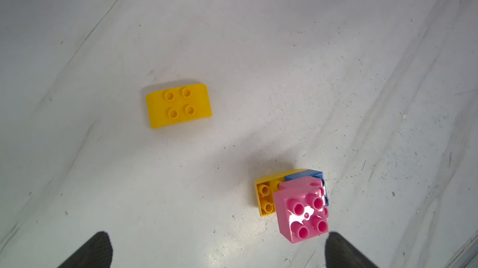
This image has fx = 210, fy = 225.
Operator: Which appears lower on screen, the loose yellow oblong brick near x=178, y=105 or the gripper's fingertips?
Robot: The gripper's fingertips are lower in the 2D image.
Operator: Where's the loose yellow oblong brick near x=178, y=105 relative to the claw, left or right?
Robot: The side of the gripper that the loose yellow oblong brick near x=178, y=105 is on is the left.
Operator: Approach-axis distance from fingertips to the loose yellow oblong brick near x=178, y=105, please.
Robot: Along where the gripper points, the separation between its tips and the loose yellow oblong brick near x=178, y=105 is 12.4 cm.
